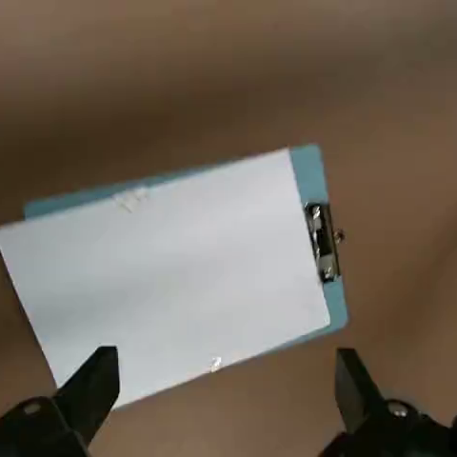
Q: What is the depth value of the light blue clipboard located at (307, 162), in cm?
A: 41.5 centimeters
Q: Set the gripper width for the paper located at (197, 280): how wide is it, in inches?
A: 11.8 inches
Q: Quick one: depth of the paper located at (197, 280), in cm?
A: 39.9 centimeters
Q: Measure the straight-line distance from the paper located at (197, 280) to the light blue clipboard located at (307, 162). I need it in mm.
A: 179 millimeters
